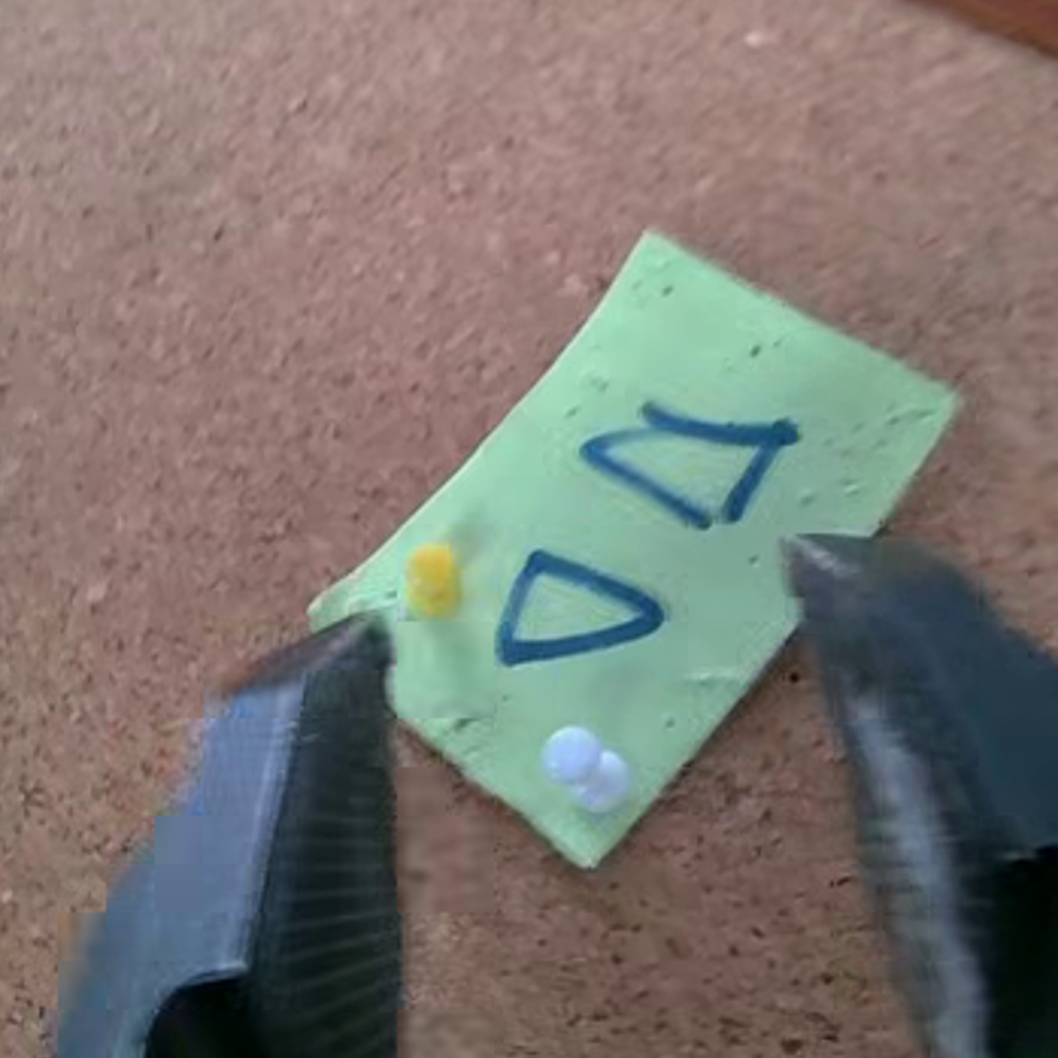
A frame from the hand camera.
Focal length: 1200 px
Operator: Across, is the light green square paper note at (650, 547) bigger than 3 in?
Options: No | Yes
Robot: No
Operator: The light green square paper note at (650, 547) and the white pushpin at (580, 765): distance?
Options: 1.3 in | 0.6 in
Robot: 1.3 in
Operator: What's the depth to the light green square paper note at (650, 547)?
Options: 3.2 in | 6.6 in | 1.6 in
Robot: 6.6 in
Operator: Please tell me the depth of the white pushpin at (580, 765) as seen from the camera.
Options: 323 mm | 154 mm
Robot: 154 mm
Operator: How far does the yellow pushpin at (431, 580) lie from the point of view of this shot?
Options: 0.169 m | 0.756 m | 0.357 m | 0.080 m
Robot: 0.169 m
